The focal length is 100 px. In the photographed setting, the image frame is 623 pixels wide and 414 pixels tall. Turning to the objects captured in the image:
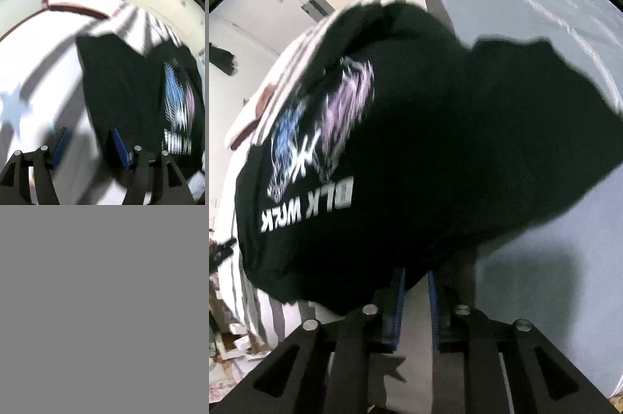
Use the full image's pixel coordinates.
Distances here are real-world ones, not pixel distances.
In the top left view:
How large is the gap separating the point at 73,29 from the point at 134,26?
0.922 feet

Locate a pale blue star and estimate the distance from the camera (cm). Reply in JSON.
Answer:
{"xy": [12, 105], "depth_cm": 13.7}

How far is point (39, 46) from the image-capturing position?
0.620 ft

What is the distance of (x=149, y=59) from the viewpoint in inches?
9.90

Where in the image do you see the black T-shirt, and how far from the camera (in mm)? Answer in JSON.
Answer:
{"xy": [125, 88], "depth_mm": 190}

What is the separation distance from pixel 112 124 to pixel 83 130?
51 millimetres

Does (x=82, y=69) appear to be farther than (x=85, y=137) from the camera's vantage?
Yes

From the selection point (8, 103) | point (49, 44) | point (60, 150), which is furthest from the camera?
point (49, 44)

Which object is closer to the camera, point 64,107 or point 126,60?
point 64,107

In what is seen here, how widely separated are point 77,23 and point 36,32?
0.142 m

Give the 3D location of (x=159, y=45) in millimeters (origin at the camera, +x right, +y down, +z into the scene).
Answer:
(255, -243, 316)

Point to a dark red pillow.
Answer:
(77, 9)

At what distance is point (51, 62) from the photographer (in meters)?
0.182

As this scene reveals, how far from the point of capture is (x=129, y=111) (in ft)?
0.574

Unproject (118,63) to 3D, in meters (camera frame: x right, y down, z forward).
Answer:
(0.039, -0.089, 0.211)

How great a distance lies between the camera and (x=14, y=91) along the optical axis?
144mm

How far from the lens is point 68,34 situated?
8.65 inches

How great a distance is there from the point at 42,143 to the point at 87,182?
10.3 cm

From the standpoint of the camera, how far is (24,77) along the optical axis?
15.8 centimetres

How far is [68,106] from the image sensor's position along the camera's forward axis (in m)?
0.166
